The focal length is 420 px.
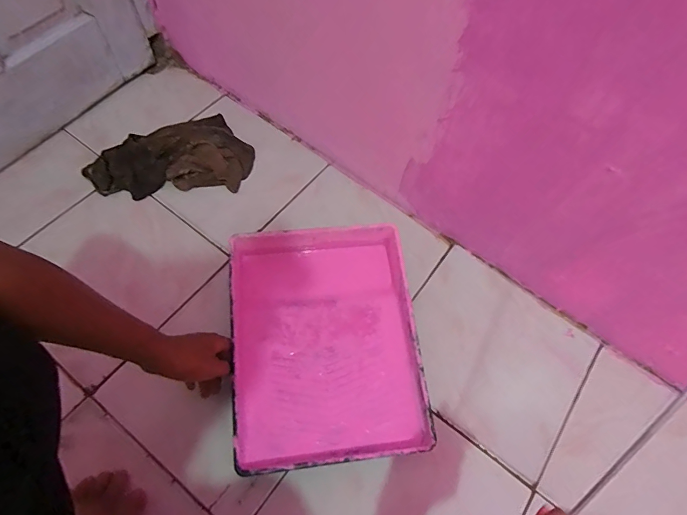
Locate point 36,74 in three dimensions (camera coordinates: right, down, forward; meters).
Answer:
(-0.578, -0.345, 0.785)

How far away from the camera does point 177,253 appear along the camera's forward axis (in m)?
0.759

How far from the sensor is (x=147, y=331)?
18.56 inches

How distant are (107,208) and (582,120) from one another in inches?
31.08

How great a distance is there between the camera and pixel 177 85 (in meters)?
0.946

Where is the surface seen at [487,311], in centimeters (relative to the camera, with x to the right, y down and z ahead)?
(25.4, 9.4, 73.2)

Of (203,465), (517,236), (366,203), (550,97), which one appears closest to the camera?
(550,97)

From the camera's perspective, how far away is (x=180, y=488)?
58.2 cm

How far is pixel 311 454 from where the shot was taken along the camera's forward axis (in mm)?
595

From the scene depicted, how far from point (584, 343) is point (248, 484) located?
0.584 m

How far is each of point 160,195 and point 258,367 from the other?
0.398m

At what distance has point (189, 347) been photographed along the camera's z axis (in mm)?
529

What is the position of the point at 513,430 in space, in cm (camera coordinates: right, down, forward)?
(26.5, 26.9, 64.8)

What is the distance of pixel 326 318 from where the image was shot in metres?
0.688

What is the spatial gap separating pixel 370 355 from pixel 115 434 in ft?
1.289

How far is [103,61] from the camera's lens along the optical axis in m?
0.864

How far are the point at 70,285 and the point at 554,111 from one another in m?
0.548

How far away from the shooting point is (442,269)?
2.508 ft

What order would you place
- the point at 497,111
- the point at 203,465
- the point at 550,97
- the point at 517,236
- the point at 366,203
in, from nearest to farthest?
1. the point at 550,97
2. the point at 497,111
3. the point at 203,465
4. the point at 517,236
5. the point at 366,203

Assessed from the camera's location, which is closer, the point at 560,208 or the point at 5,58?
the point at 560,208

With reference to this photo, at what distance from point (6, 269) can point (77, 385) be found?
35.1 centimetres

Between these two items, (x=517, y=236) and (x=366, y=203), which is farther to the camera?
(x=366, y=203)

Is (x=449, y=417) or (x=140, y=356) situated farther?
(x=449, y=417)
